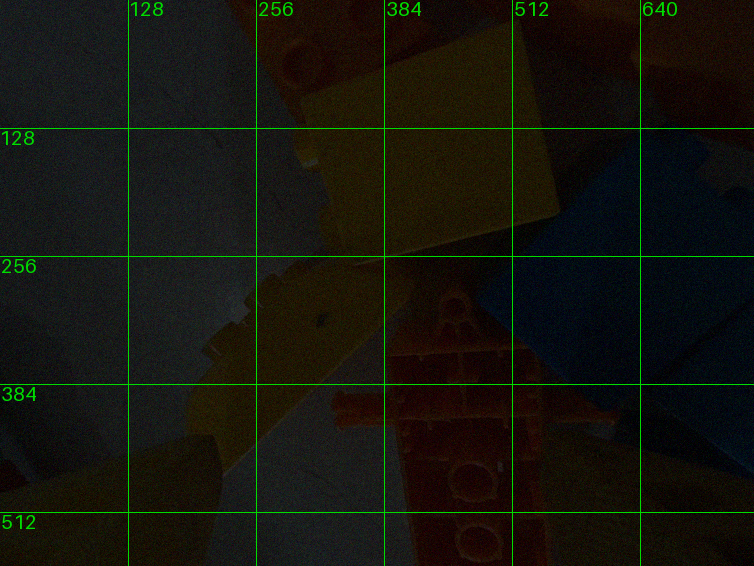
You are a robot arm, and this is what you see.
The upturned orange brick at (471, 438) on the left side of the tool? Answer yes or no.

no

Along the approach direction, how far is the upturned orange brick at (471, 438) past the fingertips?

About 0.009 metres.

